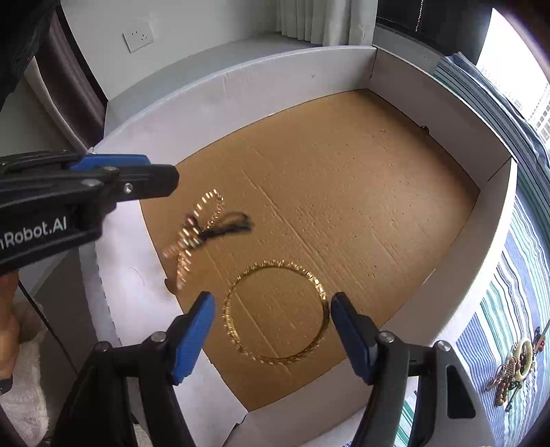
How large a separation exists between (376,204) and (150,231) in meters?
0.252

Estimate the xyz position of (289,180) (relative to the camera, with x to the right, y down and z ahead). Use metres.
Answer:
(0.019, -0.062, 0.222)

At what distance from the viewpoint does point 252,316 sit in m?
0.171

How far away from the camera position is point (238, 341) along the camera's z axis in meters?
0.164

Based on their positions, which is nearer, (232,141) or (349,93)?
(232,141)

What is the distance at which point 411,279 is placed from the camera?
0.568 ft

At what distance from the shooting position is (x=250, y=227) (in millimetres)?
203

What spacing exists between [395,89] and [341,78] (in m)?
0.104

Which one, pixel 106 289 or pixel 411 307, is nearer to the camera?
pixel 106 289

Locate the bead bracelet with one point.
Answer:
(193, 237)

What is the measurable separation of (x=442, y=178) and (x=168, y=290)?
365 millimetres

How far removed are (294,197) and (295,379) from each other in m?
0.174

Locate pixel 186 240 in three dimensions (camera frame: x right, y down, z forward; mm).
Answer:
(-87, 3, 202)

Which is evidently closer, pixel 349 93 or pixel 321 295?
pixel 321 295

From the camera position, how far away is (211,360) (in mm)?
158

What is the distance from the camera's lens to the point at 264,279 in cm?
18.3

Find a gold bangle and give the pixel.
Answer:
[275,311]

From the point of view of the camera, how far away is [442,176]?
22.0 cm

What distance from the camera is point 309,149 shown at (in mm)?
239
